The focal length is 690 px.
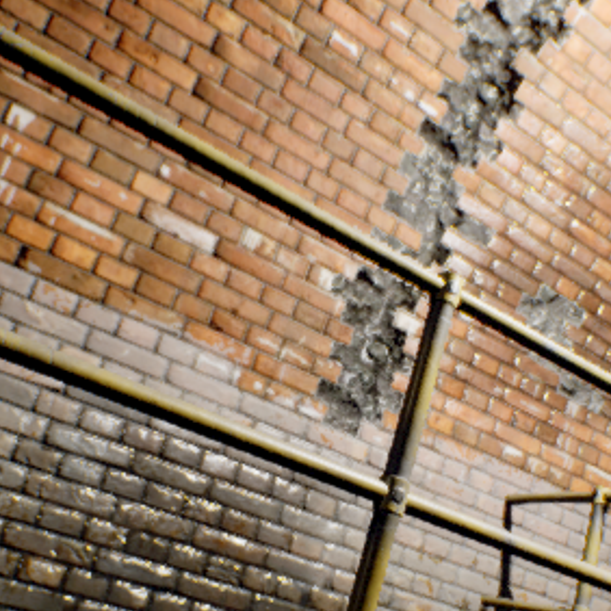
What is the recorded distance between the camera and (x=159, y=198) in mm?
2869

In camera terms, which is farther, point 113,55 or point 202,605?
point 113,55

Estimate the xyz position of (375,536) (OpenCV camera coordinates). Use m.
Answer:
(0.15, 0.48, 1.37)

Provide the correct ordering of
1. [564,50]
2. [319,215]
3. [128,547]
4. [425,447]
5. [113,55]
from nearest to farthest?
1. [319,215]
2. [128,547]
3. [113,55]
4. [425,447]
5. [564,50]

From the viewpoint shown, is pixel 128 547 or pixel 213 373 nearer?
pixel 128 547

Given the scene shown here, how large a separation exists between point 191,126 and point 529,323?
185 centimetres

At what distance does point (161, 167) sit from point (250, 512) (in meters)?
1.40

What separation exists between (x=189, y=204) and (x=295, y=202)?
1.49m

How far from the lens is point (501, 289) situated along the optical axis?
3.43 metres

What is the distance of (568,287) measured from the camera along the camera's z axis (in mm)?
3567

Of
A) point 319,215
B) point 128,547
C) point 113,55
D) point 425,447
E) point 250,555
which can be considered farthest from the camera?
point 425,447

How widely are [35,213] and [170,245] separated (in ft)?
1.59

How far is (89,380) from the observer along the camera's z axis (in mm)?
1226

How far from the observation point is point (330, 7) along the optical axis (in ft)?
10.2

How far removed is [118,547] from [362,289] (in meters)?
1.50

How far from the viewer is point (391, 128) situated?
3.24 meters

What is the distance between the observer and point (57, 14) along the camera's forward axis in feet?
9.27

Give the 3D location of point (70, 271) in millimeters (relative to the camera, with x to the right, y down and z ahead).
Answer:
(-852, -100, 2672)

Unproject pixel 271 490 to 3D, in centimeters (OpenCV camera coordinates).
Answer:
(-13, 77, 277)

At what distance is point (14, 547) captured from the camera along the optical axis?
2347mm

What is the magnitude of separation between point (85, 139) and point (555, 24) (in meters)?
2.10

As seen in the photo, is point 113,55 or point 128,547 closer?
point 128,547

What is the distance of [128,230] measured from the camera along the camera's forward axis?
2794mm
